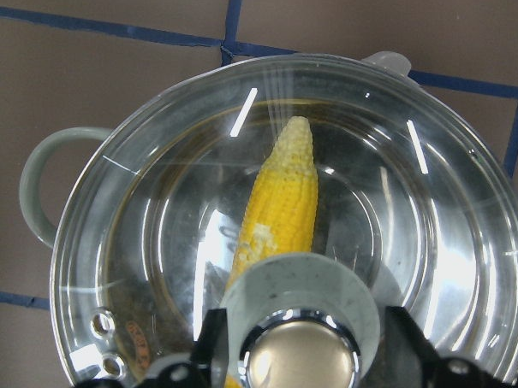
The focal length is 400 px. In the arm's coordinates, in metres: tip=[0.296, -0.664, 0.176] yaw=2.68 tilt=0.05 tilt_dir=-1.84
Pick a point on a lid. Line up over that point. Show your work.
Lid: pixel (419, 213)
Where the gripper would land: (305, 326)
Gap right in the image ≈ 0.081 m
Gap up in the image ≈ 0.030 m
Image right, in the arm's axes = (cos(yaw), sin(yaw)) = (cos(2.68), sin(2.68)) = (-0.895, 0.445)
Image up, in the arm's axes = (-sin(yaw), cos(yaw)) = (-0.445, -0.895)
Move = gap right * image right + gap up * image up = 0.081 * (-0.895, 0.445) + 0.030 * (-0.445, -0.895) = (-0.086, 0.009) m
New position = tip + move = (0.296, -0.664) + (-0.086, 0.009) = (0.210, -0.655) m
Distance to move = sqrt((-0.086)^2 + 0.009^2) = 0.086 m
Lined up before the move (within 0.02 m)? 0.086 >= 0.02, so no
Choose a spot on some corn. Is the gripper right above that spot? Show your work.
Corn: pixel (280, 212)
Where the gripper would land: (305, 326)
Gap right in the image ≈ -0.010 m
Gap up in the image ≈ 0.035 m
Image right, in the arm's axes = (cos(yaw), sin(yaw)) = (cos(2.68), sin(2.68)) = (-0.895, 0.445)
Image up, in the arm's axes = (-sin(yaw), cos(yaw)) = (-0.445, -0.895)
Move = gap right * image right + gap up * image up = -0.010 * (-0.895, 0.445) + 0.035 * (-0.445, -0.895) = (-0.007, -0.036) m
New position = tip + move = (0.296, -0.664) + (-0.007, -0.036) = (0.289, -0.700) m
Distance to move = sqrt((-0.007)^2 + (-0.036)^2) = 0.037 m
Lined up (within 0.02 m)? 0.037 >= 0.02, so no
